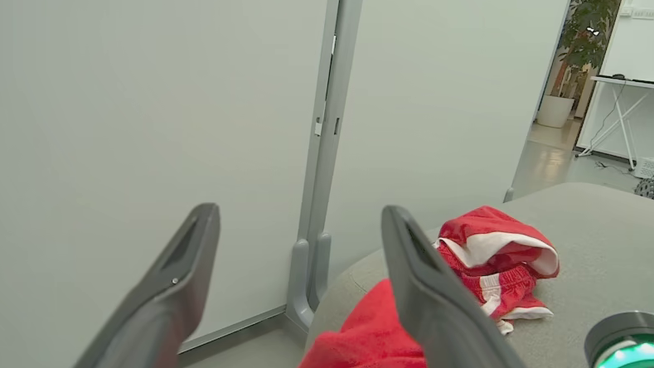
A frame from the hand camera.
<question>How much distance separates the camera from the white table at pixel column 648, row 88? I need it in inches.</question>
<answer>approx. 131.0 inches</answer>
<question>camera to the spot at column 191, row 137 distance pls
I need it in inches.</question>
<answer>approx. 23.9 inches</answer>
<question>what depth is the spot at column 76, row 90 at
I need it in inches.</question>
<answer>approx. 18.7 inches</answer>
<question>the depth at the potted plant at pixel column 582, row 35? I need it in inches.</question>
<answer>approx. 154.8 inches</answer>
